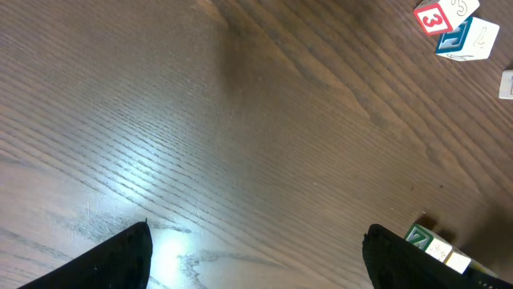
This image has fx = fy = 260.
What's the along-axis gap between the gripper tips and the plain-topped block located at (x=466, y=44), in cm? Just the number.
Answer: 17.8
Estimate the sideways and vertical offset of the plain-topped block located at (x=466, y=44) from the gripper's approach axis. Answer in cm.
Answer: 18.8 right, then 5.2 up
